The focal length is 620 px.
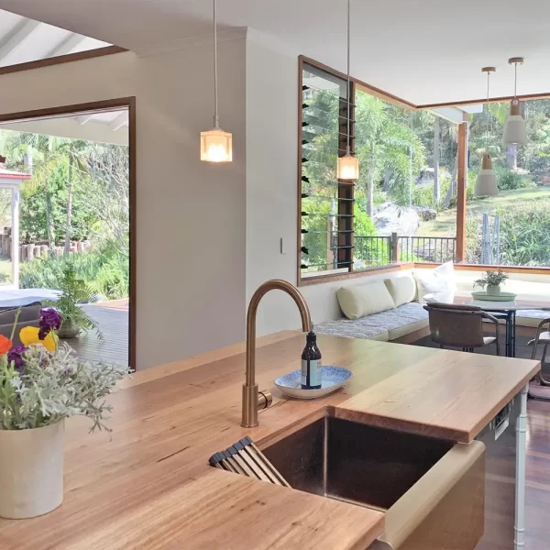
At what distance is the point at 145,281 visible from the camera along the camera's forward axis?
4.91 metres

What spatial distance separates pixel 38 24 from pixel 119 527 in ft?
17.8

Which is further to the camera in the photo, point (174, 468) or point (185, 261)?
point (185, 261)

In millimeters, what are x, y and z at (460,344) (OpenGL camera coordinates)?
(1385, -516, -4660)

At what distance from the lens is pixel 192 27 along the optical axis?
4215 mm

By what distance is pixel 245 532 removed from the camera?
1.06 meters

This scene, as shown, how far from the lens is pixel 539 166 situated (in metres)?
10.4

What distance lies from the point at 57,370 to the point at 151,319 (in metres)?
3.88

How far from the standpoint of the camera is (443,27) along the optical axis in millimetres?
4266

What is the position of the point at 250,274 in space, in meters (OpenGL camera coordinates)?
(-0.17, 0.00, -4.42)

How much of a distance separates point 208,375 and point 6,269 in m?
10.3

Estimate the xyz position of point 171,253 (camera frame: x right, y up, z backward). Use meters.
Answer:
(-0.79, 0.16, -4.76)

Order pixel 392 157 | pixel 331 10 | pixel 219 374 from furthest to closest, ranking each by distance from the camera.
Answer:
pixel 392 157 > pixel 331 10 > pixel 219 374

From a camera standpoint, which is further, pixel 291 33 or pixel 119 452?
pixel 291 33

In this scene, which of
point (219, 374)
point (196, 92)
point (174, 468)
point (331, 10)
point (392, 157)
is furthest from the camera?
point (392, 157)

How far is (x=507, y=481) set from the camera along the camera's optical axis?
7.07 ft

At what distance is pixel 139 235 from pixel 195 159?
31.3 inches

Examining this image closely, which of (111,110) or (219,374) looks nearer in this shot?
(219,374)

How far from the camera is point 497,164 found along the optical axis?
1097 centimetres

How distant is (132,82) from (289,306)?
7.05ft

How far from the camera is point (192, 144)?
461cm

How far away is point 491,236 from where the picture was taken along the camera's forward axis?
8.75m

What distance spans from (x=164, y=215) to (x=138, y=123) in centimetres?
77
